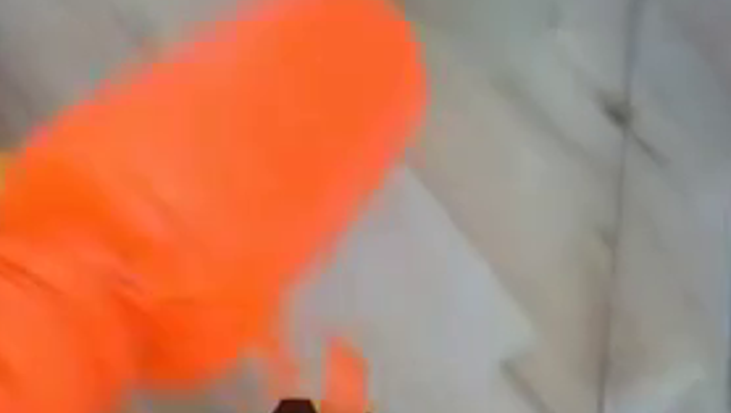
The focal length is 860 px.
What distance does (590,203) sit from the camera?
343 mm

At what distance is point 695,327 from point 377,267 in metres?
0.125

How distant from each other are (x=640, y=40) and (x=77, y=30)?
21.9cm

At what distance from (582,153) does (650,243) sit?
4.3 centimetres

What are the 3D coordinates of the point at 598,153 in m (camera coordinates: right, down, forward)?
(0.087, -0.019, 0.348)

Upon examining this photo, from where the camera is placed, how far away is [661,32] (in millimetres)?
366

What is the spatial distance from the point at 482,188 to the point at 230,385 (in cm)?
12.1

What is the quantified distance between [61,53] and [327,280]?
127 millimetres

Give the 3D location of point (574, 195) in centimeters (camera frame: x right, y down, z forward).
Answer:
(7.8, -0.3, 34.2)

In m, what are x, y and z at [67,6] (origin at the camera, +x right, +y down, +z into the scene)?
(-0.110, -0.074, 0.308)

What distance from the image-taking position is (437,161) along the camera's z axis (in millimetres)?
331

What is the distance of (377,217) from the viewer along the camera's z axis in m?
0.321

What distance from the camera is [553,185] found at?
34.1cm

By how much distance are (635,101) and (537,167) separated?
0.049 meters

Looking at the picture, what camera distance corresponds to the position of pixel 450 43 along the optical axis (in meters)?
0.343

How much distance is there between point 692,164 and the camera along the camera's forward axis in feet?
1.171

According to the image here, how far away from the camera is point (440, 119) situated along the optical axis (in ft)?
1.099

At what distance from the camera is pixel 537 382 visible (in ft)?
1.058
